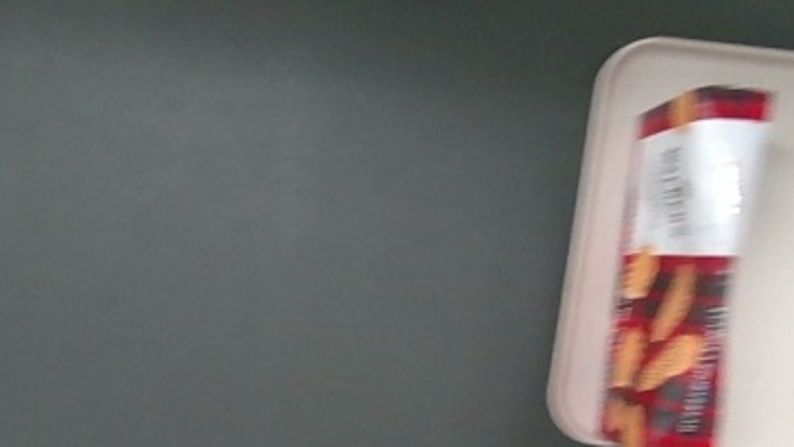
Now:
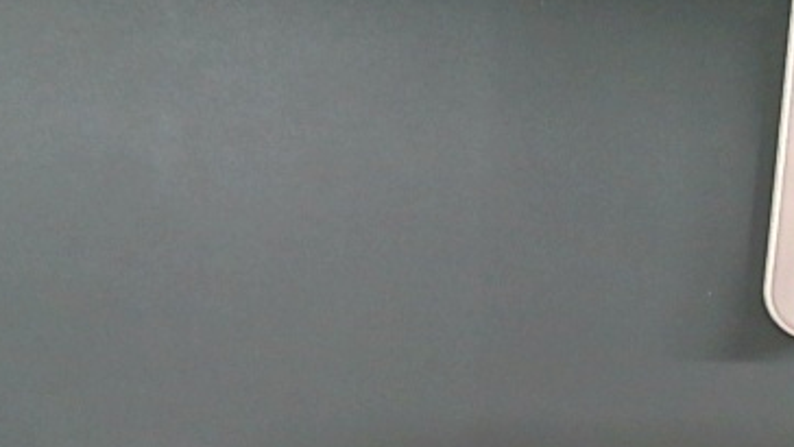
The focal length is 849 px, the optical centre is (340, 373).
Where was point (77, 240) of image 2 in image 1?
out of view
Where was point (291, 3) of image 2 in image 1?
[126, 73]
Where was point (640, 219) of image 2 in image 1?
[438, 308]
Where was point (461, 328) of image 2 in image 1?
[261, 393]
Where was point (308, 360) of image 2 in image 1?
[116, 408]
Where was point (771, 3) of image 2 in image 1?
[576, 117]
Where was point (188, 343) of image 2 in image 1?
[7, 379]
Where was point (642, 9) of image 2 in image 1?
[453, 111]
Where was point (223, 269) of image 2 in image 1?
[44, 313]
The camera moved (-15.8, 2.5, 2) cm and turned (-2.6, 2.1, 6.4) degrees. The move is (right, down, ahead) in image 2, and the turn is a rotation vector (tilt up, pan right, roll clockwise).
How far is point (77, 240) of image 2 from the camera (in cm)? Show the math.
In image 1: out of view, so can't triangulate
Depth: about 57.0 cm
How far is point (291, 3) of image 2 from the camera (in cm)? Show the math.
In image 1: (126, 73)
Lens distortion: small
Corrected for the turn = (126, 73) rotated by (2.6, -2.1, -6.4) degrees = (53, 54)
Disparity in x = 53 - 291 = -238 px
Pixels from centre = 53 - 340 = -287 px
Depth = (focal length * move right - pixels from centre * move ahead) / disparity = (849 * (-15.8) - (-287) * 2) / (-238) = (-13414.2 - (-574)) / (-238) = -12840.2 / (-238) = 54.0 cm
